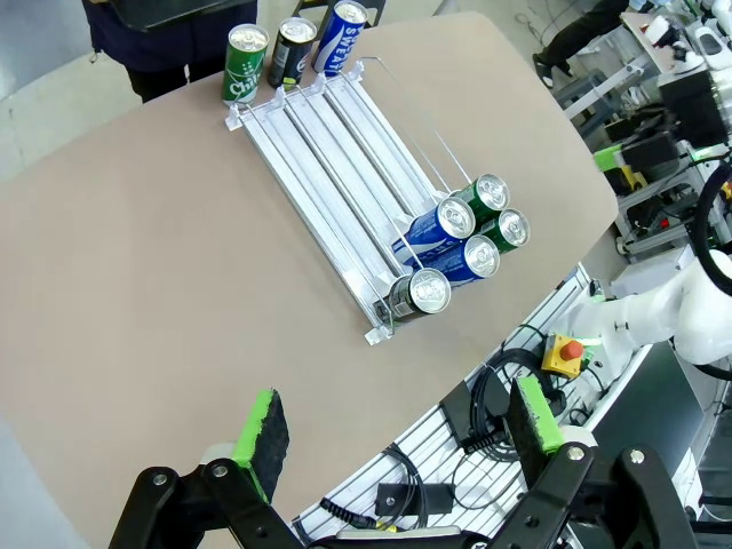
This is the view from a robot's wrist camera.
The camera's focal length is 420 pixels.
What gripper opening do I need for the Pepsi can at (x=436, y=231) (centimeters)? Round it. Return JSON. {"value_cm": 5}
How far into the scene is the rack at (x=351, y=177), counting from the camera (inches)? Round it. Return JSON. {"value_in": 23}
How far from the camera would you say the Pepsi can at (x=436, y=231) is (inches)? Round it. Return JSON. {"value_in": 19}
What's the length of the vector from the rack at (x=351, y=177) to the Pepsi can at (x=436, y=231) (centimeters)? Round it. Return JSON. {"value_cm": 18}
